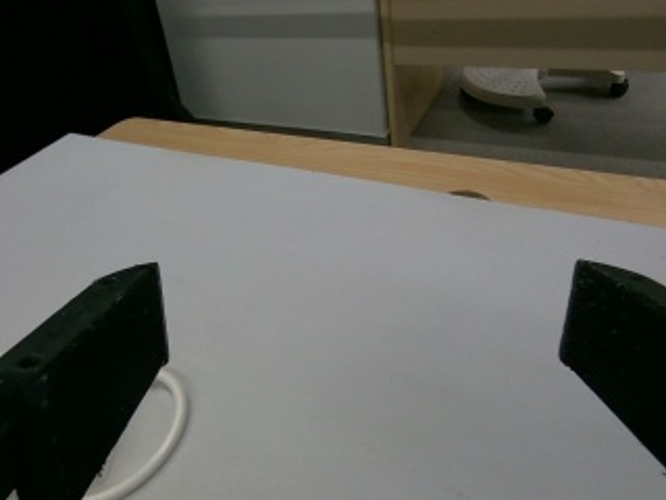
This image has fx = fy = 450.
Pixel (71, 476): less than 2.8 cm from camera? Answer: no
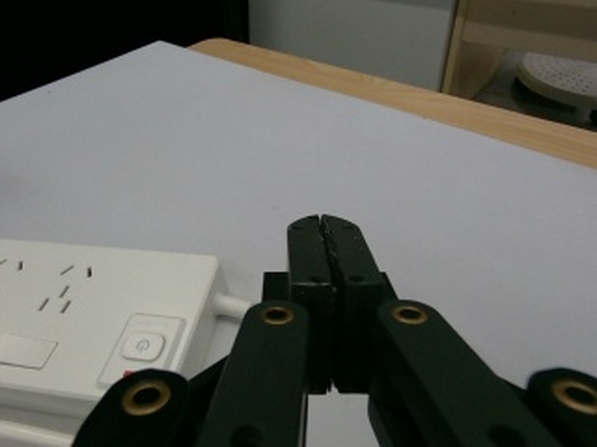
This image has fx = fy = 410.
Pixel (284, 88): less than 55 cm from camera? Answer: yes
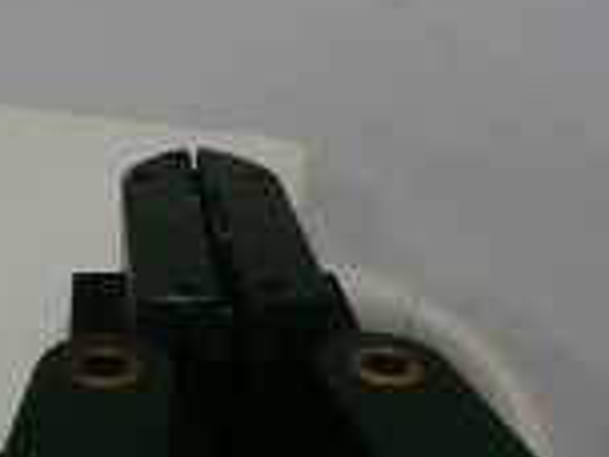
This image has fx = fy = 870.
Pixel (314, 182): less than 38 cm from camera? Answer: yes
